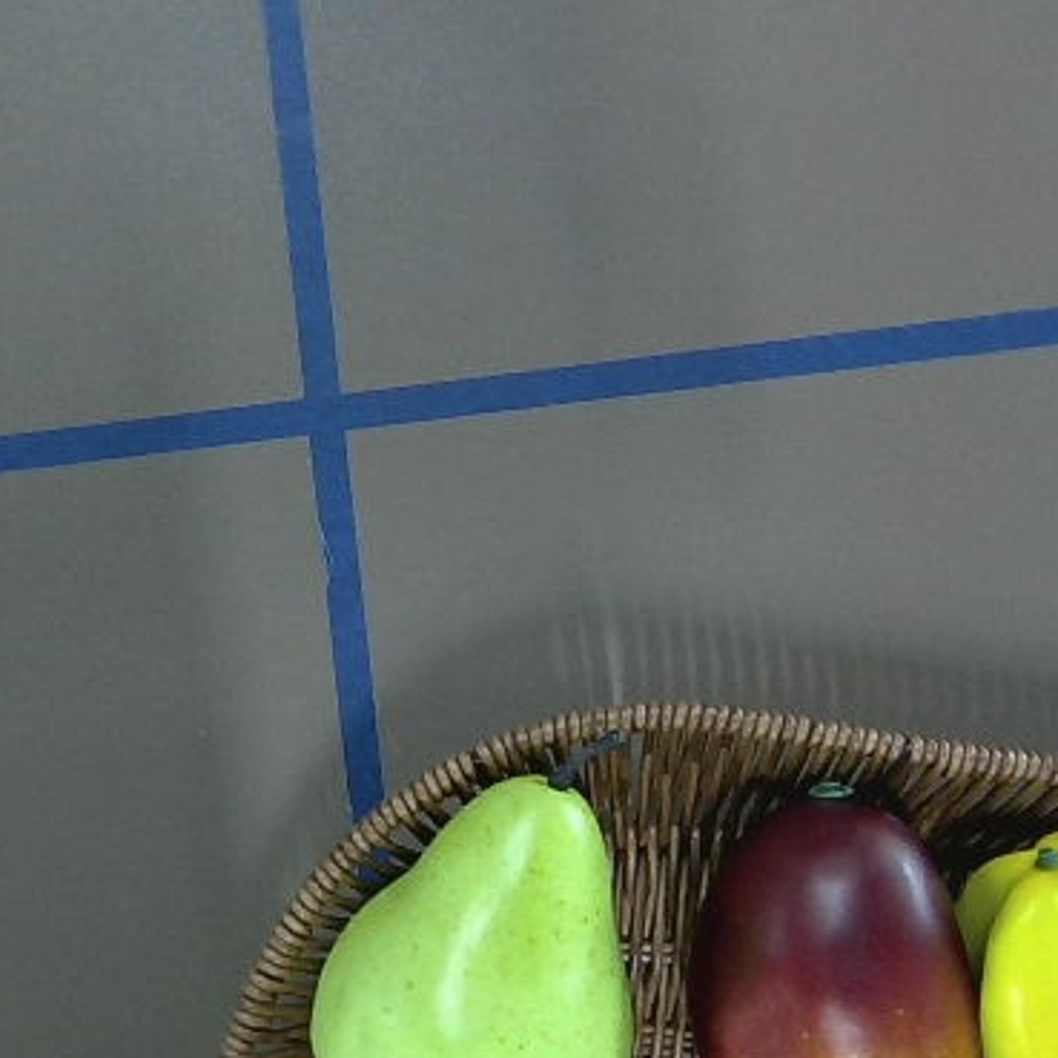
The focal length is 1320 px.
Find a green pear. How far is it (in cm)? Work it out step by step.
Location: (477, 987)
Edges: (331, 951), (624, 954)
Span in the image = sqrt((624 - 331)^2 + (954 - 951)^2) = 293 px
True span ≈ 6.8 cm
Depth = focal length * true span / span in the image = 1320 * 6.8 / 293 = 30.6 cm
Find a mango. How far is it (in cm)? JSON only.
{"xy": [847, 1045], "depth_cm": 29.5}
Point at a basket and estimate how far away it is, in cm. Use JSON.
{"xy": [663, 744], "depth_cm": 32.4}
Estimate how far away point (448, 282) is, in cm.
36.2
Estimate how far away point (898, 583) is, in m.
0.36
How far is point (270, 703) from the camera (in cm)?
36.7
